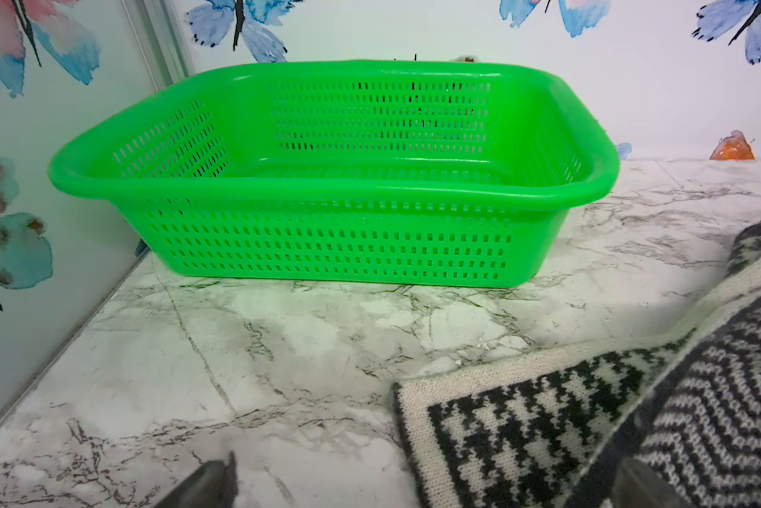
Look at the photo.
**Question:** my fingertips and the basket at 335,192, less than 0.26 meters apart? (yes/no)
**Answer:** Yes

